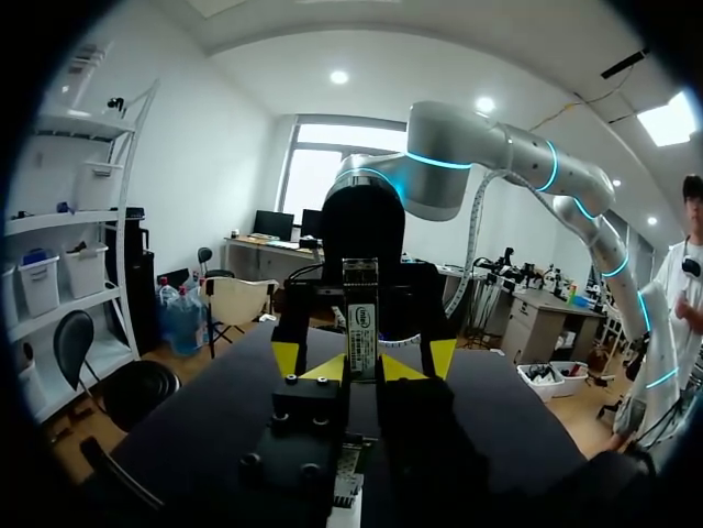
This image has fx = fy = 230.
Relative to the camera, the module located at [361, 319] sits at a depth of 0.102 metres.
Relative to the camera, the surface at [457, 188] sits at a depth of 0.292 metres.
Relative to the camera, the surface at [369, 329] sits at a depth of 0.104 metres.
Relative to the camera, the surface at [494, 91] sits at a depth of 1.405 metres.
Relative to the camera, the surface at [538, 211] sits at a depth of 2.437 metres.
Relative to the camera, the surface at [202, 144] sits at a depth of 1.684 metres.
